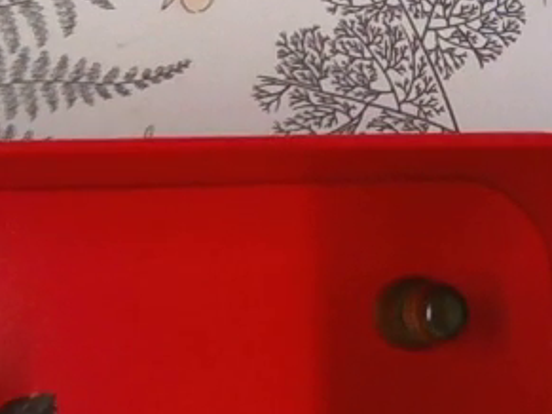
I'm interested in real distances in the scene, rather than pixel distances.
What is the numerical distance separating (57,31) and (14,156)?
0.07m

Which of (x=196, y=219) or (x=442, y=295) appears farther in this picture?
(x=196, y=219)

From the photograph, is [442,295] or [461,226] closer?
[442,295]

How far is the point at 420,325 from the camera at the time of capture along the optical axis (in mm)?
159

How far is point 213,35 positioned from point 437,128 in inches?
2.21

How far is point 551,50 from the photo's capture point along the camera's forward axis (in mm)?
193

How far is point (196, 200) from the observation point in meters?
0.18

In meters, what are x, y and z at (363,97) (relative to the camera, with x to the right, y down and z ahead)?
(0.020, -0.025, 0.187)

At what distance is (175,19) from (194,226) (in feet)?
0.16

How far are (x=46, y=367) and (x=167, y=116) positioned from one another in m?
0.06

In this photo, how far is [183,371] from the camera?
173mm

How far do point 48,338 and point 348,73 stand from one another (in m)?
0.09

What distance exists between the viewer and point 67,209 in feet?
0.57

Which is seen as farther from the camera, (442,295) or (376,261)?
(376,261)

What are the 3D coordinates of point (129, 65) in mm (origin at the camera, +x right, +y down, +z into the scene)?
(-32, -32, 183)

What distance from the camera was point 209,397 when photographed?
17.3 cm

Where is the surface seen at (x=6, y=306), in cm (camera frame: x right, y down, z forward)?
(-5.5, 2.0, 17.2)

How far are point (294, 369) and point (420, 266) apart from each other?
0.116 ft

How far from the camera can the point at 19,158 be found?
0.13m

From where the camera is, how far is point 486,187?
0.18 metres

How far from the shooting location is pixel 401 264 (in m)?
0.18
